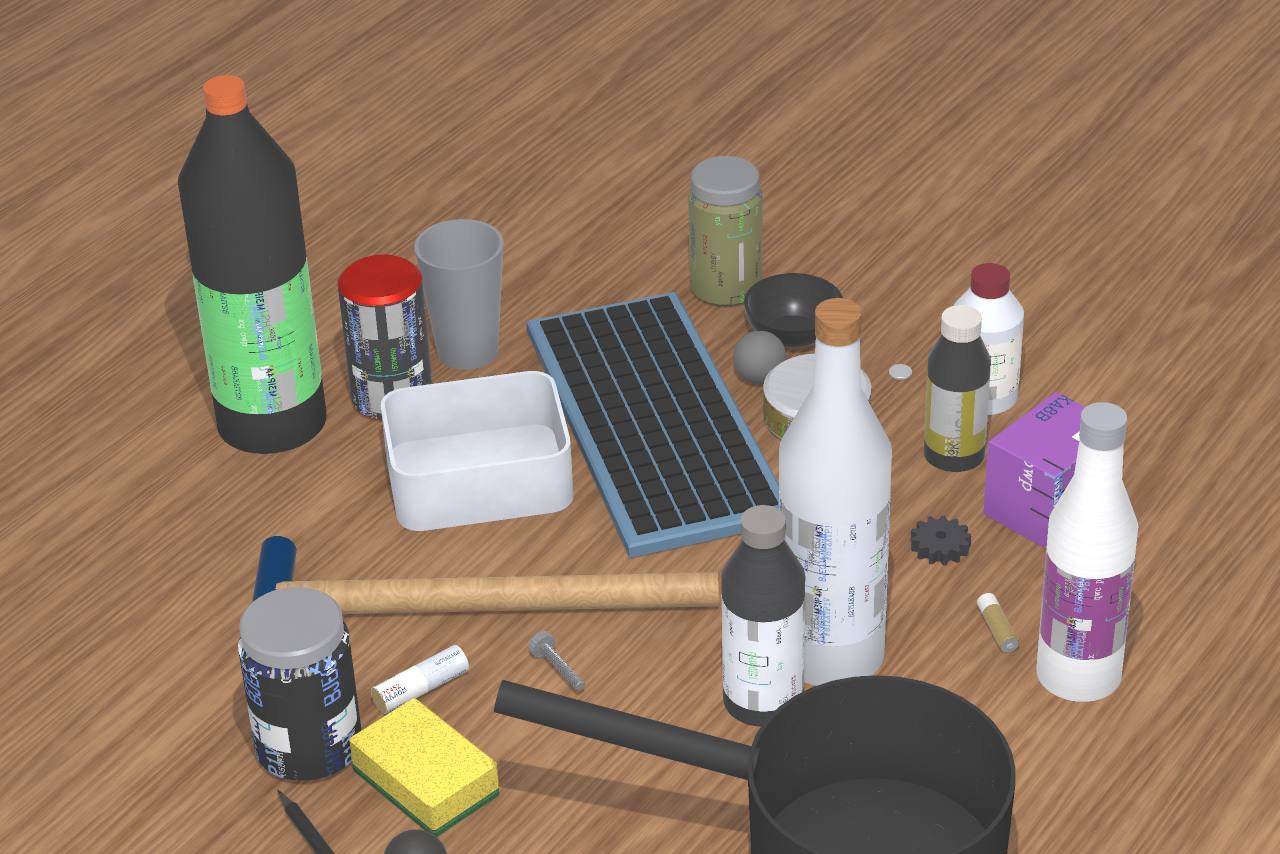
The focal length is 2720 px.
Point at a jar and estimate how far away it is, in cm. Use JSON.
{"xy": [725, 230], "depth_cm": 223.0}
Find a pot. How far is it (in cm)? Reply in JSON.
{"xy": [835, 765], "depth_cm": 183.5}
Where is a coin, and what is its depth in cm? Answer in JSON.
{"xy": [900, 371], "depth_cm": 220.4}
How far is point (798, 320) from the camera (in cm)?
225.9
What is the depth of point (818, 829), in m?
1.812
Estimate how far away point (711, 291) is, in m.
2.271
